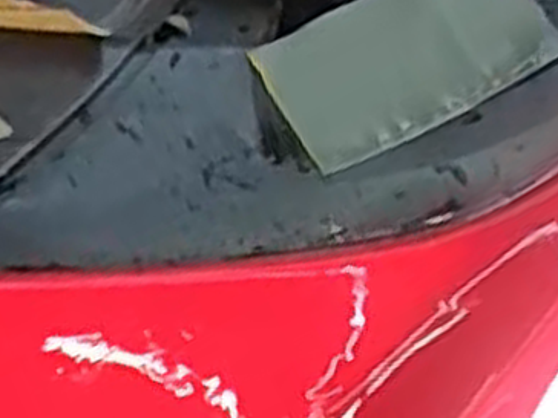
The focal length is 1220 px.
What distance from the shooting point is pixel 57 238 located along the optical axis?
0.488 m

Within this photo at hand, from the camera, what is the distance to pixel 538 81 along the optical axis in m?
0.510

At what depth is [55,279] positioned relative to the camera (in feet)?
1.583

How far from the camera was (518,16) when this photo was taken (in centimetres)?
51.9

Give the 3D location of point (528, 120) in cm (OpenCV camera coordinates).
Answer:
(10.2, -3.6, 50.6)

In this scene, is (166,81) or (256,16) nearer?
(166,81)

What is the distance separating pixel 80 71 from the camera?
538mm

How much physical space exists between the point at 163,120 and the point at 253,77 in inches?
1.69

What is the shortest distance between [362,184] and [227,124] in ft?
0.206

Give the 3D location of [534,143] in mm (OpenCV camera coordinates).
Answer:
(104, -27, 502)

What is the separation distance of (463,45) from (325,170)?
3.16 inches

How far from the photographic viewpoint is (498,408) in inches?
17.65

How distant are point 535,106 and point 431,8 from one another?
0.063 meters

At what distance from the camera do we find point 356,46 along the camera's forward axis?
0.524 meters

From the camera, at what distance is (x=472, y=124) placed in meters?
0.505

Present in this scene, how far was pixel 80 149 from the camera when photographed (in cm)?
51.2

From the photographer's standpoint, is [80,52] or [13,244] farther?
[80,52]

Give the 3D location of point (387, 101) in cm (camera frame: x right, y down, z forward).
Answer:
(4.5, -4.4, 51.1)

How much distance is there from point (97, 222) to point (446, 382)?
154 mm

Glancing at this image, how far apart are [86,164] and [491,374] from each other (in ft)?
0.612
